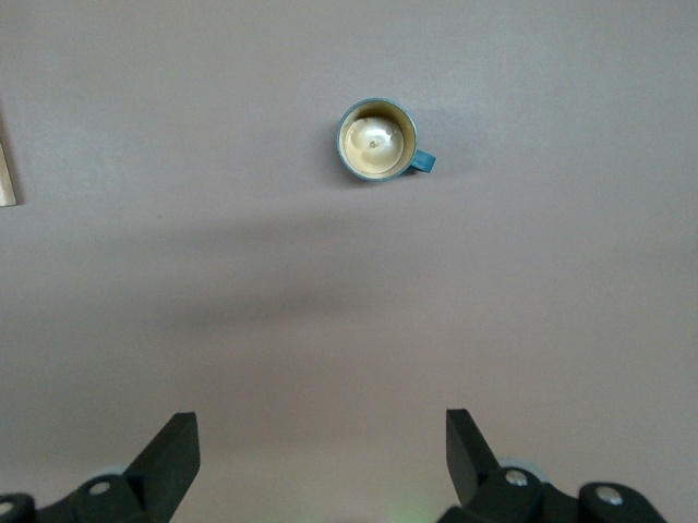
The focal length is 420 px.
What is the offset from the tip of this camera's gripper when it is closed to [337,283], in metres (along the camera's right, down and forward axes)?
(-0.008, -0.032, 0.396)

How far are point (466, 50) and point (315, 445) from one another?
56.3 centimetres

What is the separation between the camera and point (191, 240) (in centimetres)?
55.3

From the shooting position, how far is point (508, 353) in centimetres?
57.4

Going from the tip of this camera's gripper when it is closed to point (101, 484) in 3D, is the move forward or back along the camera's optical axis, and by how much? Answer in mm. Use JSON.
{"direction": "back", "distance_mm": 62}

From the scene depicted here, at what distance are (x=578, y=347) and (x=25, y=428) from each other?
31.94 inches

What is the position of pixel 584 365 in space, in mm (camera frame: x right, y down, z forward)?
(318, 141, 574)

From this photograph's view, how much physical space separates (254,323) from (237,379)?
91mm

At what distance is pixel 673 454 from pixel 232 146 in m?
0.745

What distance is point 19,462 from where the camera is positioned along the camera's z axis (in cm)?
64.3

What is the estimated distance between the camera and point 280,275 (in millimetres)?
560

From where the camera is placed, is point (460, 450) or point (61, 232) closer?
point (460, 450)

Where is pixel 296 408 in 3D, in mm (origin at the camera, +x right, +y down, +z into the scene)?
(-80, 208, 604)

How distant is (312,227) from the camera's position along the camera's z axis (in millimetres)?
544

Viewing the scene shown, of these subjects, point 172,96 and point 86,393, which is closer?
point 172,96

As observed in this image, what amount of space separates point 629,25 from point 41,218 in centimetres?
76.0

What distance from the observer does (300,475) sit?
631 millimetres

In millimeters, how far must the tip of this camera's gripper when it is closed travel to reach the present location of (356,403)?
458

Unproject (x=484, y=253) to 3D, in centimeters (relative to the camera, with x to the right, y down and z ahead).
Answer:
(17.1, -1.3, 54.4)

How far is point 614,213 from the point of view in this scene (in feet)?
1.723

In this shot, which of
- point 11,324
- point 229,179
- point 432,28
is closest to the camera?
point 432,28

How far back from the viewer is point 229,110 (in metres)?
0.514

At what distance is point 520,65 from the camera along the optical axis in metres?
0.490

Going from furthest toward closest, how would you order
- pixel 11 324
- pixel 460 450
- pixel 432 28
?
pixel 11 324
pixel 432 28
pixel 460 450

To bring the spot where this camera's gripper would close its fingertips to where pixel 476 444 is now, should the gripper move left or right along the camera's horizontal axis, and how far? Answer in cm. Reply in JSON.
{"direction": "right", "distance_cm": 4.7}

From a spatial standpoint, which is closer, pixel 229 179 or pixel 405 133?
pixel 405 133

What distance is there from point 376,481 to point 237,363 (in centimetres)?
27.4
